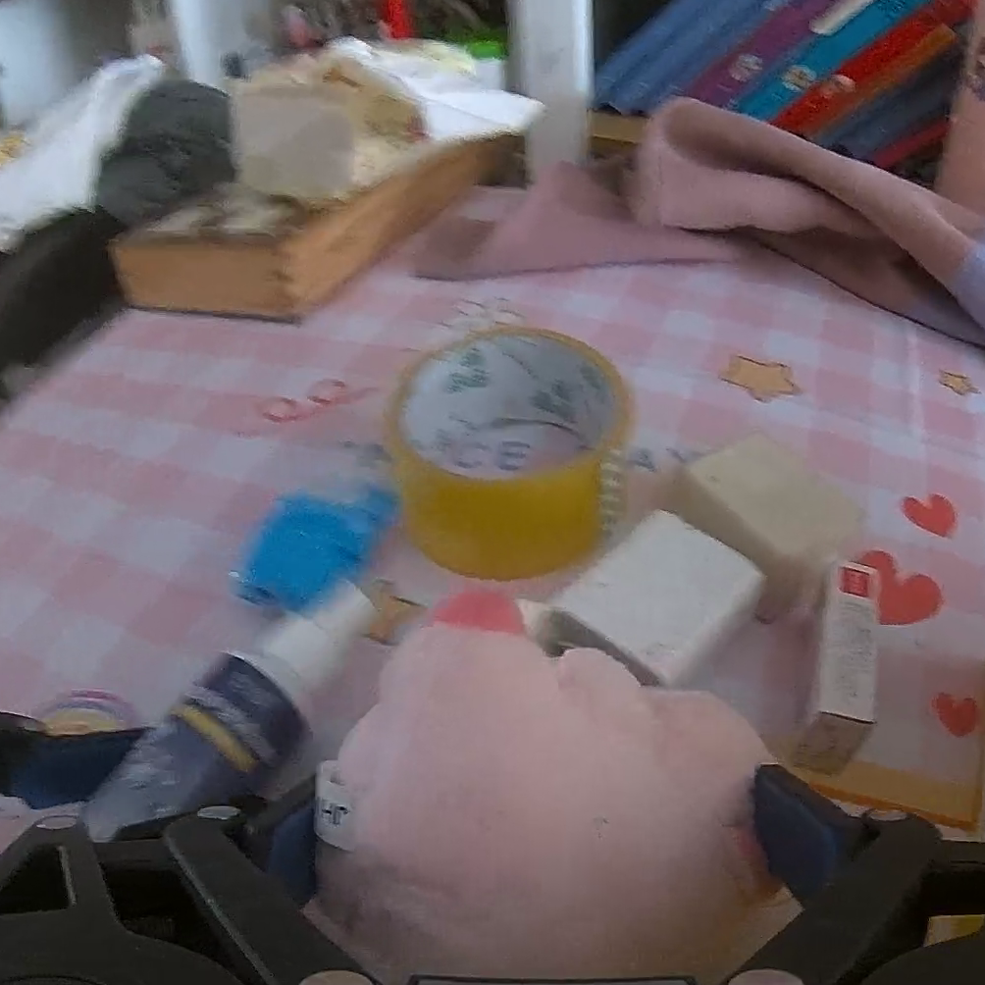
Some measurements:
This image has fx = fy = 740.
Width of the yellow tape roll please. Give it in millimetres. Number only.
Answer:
74
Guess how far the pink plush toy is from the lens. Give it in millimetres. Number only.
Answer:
96
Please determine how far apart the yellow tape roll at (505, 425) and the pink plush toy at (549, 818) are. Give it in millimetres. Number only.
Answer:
224
